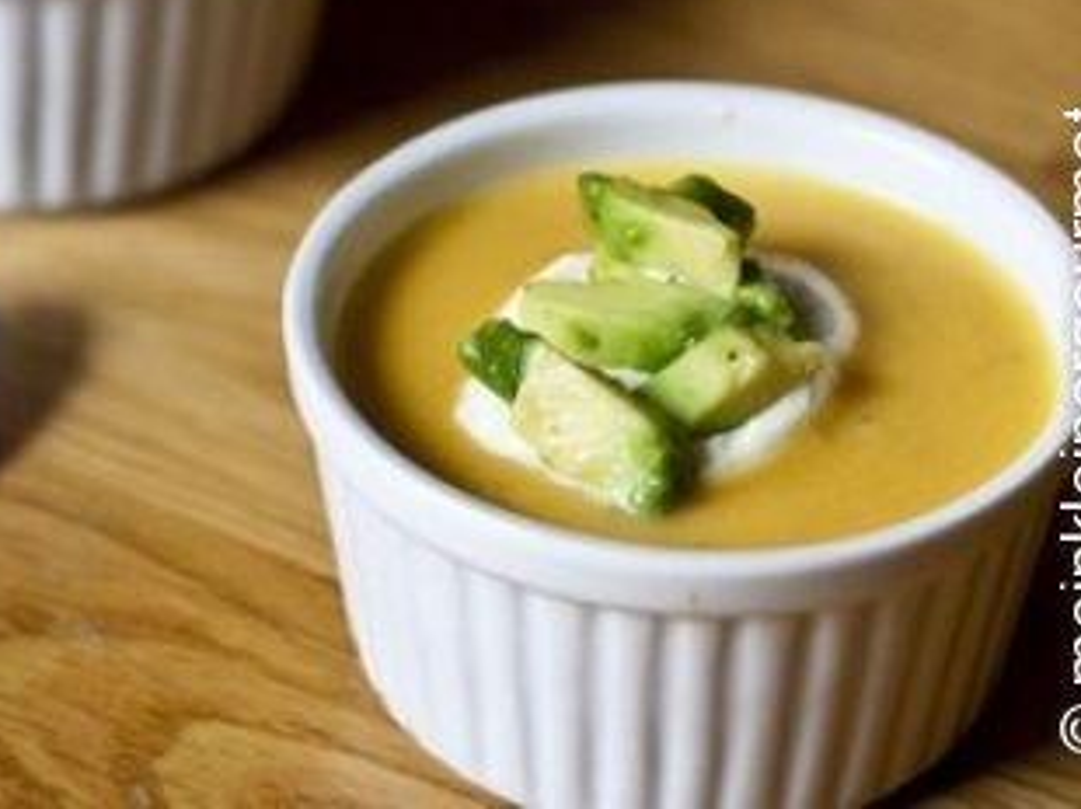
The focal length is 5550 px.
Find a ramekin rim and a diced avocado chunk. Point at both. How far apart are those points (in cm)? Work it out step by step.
Ramekin rim: pixel (563, 538), depth ≈ 60.2 cm
Diced avocado chunk: pixel (618, 319), depth ≈ 62.1 cm
Difference in the image plane ≈ 2.4 cm
Depth difference = 62.1 - 60.2 = 1.9 cm
Straight-line distance = √(difference in the image plane² + depth difference²) = √(2.4² + 1.9²) = 3.1 cm
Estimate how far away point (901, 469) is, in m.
0.618
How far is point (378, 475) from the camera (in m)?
0.613
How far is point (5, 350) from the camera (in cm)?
70.4
